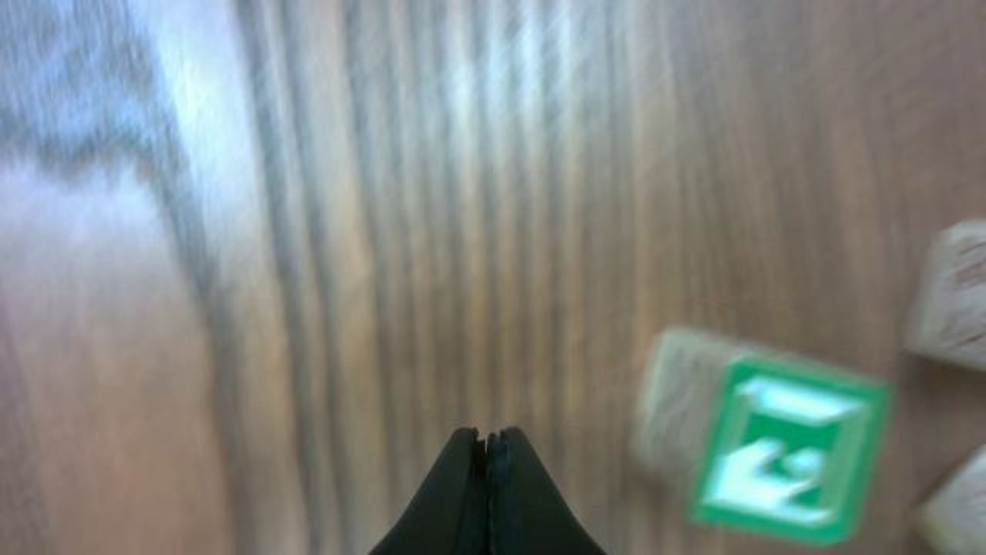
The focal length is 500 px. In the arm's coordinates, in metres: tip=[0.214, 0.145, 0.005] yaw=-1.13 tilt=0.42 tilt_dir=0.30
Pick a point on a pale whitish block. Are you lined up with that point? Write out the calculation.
Pale whitish block: at (946, 338)
Where the gripper would land: (484, 423)
Offset right in the picture ≈ 0.103 m
Offset up in the picture ≈ 0.021 m
Picture right, in the arm's axes = (cos(yaw), sin(yaw)) = (cos(-1.13), sin(-1.13)) = (0.427, -0.904)
Picture up, in the arm's axes = (-sin(yaw), cos(yaw)) = (0.904, 0.427)
Move = offset right · picture right + offset up · picture up = 0.103 · (0.427, -0.904) + 0.021 · (0.904, 0.427) = (0.063, -0.084) m
Target = tip + move = (0.214, 0.145) + (0.063, -0.084) = (0.277, 0.061) m
Length of the move = √(0.063² + (-0.084)²) = 0.105 m
Lined up (within 0.02 m)? 0.105 ≥ 0.02, so no
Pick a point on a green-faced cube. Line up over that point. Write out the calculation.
Green-faced cube: at (795, 437)
Where the gripper would land: (484, 423)
Offset right in the picture ≈ 0.056 m
Offset up in the picture ≈ 0.006 m (measured in the arm's xy plane; from this camera angle, the point appears below the landing spot)
Picture right, in the arm's axes = (cos(yaw), sin(yaw)) = (cos(-1.13), sin(-1.13)) = (0.427, -0.904)
Picture up, in the arm's axes = (-sin(yaw), cos(yaw)) = (0.904, 0.427)
Move = offset right · picture right + offset up · picture up = 0.056 · (0.427, -0.904) + 0.006 · (0.904, 0.427) = (0.029, -0.048) m
Target = tip + move = (0.214, 0.145) + (0.029, -0.048) = (0.243, 0.097) m
Length of the move = √(0.029² + (-0.048)²) = 0.056 m
Already lined up (within 0.02 m)? 0.056 ≥ 0.02, so no
